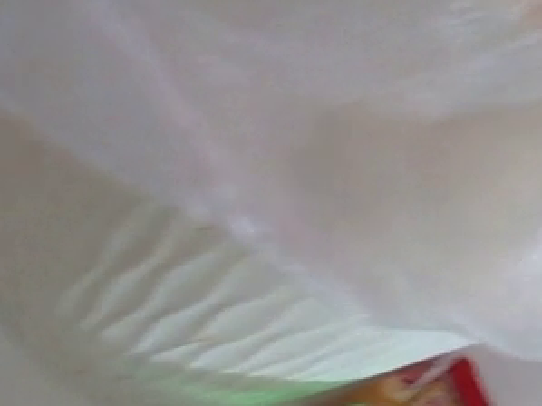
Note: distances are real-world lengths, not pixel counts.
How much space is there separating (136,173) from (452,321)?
78mm

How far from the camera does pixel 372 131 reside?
0.426 feet

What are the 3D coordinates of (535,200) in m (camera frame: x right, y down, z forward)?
(0.050, -0.001, 0.129)

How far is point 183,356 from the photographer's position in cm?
27.5

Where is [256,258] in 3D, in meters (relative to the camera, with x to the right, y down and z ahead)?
(-0.004, 0.015, 0.199)

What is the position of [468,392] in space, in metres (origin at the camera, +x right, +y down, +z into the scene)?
(0.115, 0.111, 0.399)

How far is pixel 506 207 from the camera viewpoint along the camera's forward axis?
0.434 ft

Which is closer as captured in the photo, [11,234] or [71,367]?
[11,234]

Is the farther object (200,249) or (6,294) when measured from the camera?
(6,294)

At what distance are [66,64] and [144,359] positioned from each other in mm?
165

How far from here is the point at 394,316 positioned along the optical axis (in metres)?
0.169

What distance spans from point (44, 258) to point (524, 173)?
0.209 meters

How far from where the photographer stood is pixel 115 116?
0.512ft

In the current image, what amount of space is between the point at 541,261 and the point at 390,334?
86 mm

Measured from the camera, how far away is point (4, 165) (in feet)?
0.958

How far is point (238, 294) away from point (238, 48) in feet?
0.345

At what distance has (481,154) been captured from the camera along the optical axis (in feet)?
0.415

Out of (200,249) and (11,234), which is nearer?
(200,249)

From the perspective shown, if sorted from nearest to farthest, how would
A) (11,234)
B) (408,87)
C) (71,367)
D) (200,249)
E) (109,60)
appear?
(408,87) < (109,60) < (200,249) < (11,234) < (71,367)

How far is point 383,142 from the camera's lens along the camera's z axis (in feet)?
0.429

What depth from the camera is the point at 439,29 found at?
115 mm

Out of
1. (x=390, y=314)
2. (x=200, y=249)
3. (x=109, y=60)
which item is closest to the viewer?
(x=109, y=60)
